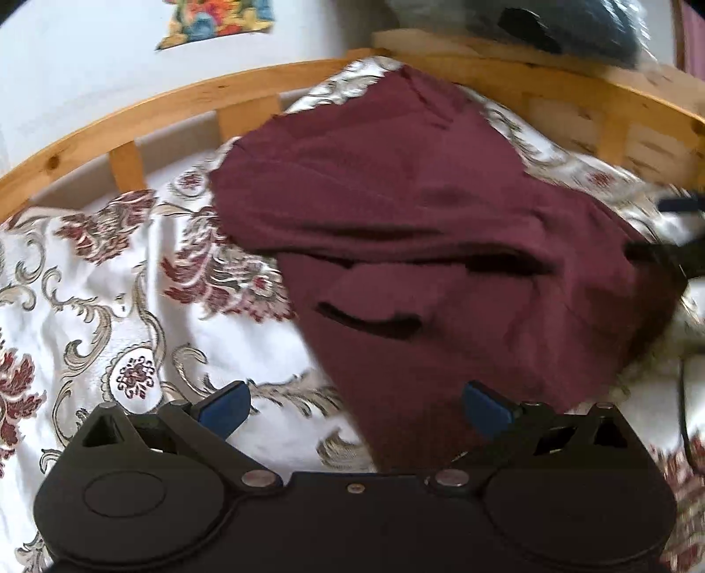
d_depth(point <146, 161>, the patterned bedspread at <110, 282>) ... 0.11 m.
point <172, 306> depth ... 0.24 m.
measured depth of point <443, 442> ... 0.17 m.
